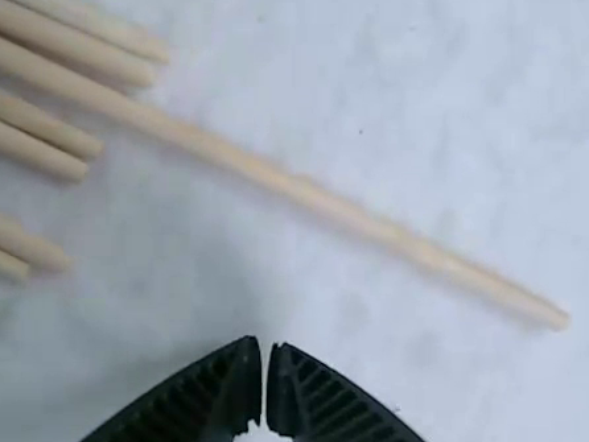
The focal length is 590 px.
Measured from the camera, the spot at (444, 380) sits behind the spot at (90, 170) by 2.5 centimeters.
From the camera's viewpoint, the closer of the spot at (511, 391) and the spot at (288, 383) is the spot at (288, 383).
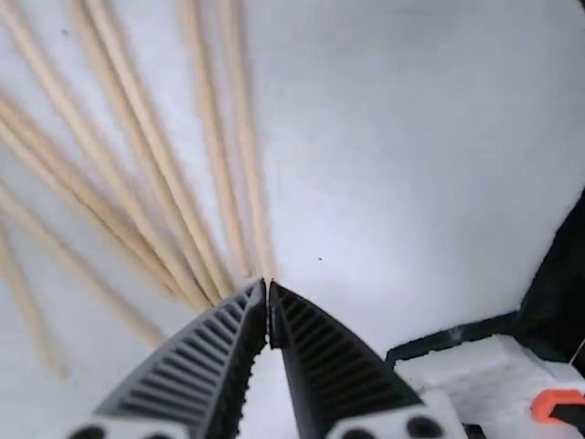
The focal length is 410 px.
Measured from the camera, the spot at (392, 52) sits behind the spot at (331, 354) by 3.1 centimeters.
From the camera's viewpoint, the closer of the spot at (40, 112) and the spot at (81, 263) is the spot at (40, 112).
